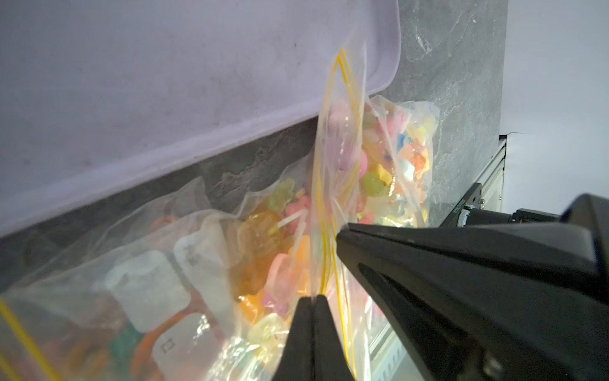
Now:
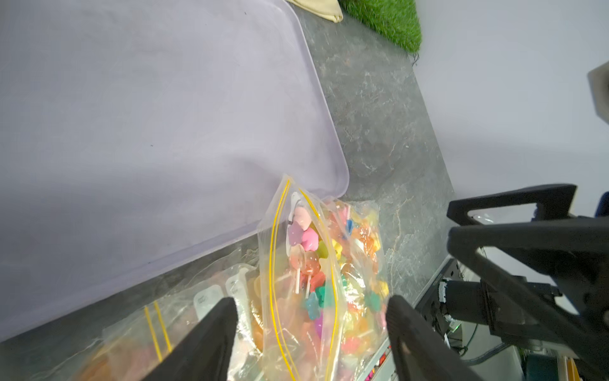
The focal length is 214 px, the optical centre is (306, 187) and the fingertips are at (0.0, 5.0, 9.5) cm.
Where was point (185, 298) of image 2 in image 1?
[82, 282]
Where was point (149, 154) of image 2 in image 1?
out of view
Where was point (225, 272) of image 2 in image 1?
[173, 225]
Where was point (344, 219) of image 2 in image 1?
[395, 132]
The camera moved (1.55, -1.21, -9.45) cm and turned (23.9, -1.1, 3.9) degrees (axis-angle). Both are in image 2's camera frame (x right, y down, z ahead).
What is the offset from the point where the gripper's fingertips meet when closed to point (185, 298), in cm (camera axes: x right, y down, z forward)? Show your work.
In image 1: (82, 282)
Lens distortion: small
Without the rotation = (82, 282) rotated by (-23.9, 1.1, -3.9) degrees = (21, 442)
Parallax in x = 21 - 185 = -164 px
Pixels from centre = 21 - 306 = -285 px
Depth = (focal length · move right - pixels from centre · move ahead) / parallax = (214 · 1.55 - (-285) · (-9.45)) / (-164) = (331.7 - 2693.25) / (-164) = -2361.55 / (-164) = 14.4 cm
Right of the camera ≈ -8.2 cm
Down from the camera ≈ 7.0 cm
From the fingertips = (right, down, depth) - fingertips = (-8.2, 7.0, 14.4) - (0.0, 5.0, 9.5) = (-8.2, 2.0, 4.9) cm
Is that point where the fingertips would close? no
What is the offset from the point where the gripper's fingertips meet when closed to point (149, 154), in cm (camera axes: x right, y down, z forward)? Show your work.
In image 1: out of view, so can't triangulate
Estimated depth ≈ 16.7 cm
Right of the camera = (x - centre x) · depth / focal length = (149 - 306) · 16.7 / 214 = -12.3 cm
Down from the camera = (y - centre y) · depth / focal length = (154 - 187) · 16.7 / 214 = -2.6 cm
From the fingertips = (right, down, depth) - fingertips = (-12.3, -2.6, 16.7) - (0.0, 5.0, 9.5) = (-12.3, -7.6, 7.2) cm
Is that point where the fingertips would close? no
